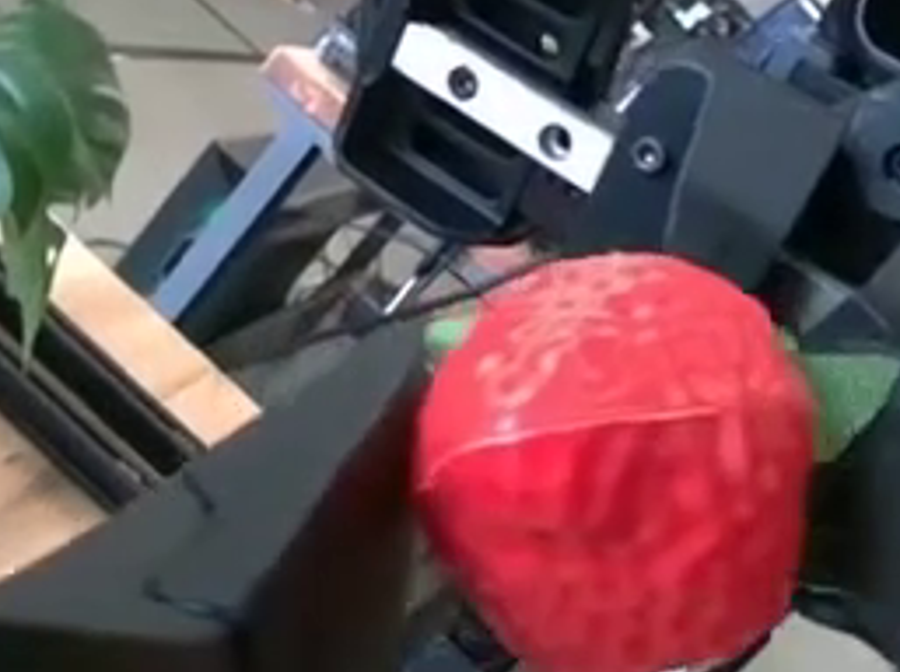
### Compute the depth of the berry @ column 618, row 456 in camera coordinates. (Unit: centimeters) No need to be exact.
roughly 9 centimeters

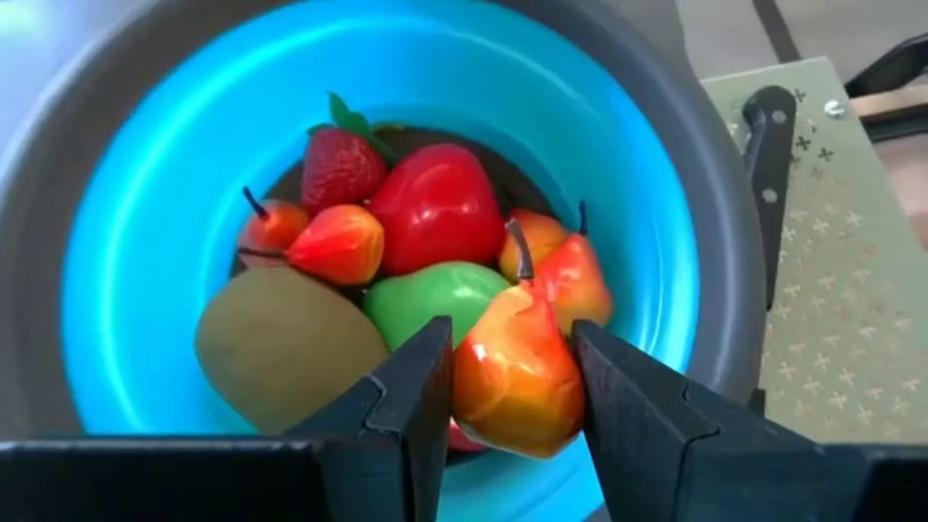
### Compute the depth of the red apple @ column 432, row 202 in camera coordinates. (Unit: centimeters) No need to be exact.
roughly 18 centimeters

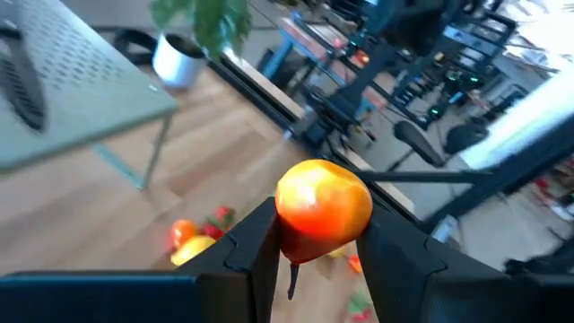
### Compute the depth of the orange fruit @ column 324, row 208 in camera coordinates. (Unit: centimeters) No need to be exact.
roughly 8 centimeters

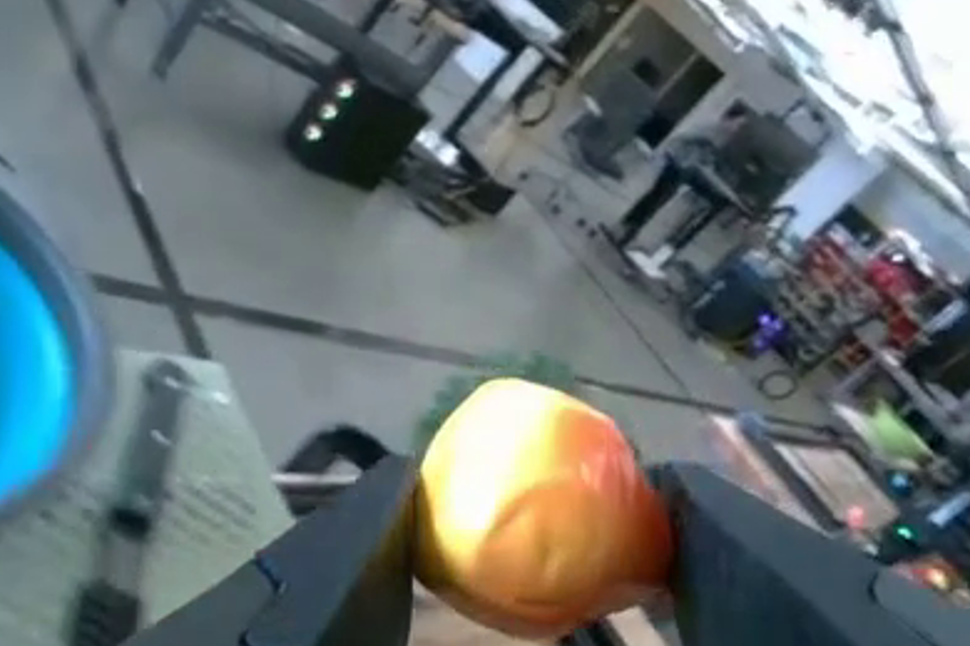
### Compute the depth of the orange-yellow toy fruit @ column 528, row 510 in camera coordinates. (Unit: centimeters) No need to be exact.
roughly 8 centimeters

